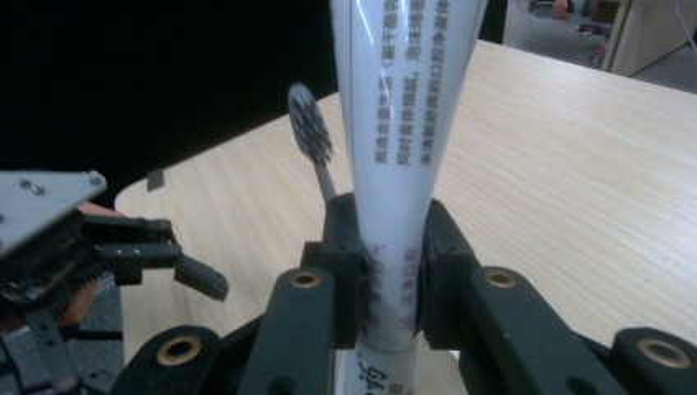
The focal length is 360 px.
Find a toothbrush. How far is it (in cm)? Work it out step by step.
Location: (311, 132)
Edge pixels: (300, 146), (328, 137)
Apparent span = √((328 - 300)² + (146 - 137)²) = 29 px
Actual span ≈ 1.2 cm
Depth = focal length × actual span / apparent span = 360 × 1.2 / 29 = 14.9 cm
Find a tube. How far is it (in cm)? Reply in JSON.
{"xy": [405, 40], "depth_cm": 6.1}
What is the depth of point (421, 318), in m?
0.09
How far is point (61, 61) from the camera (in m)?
0.48
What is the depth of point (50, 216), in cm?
17.6
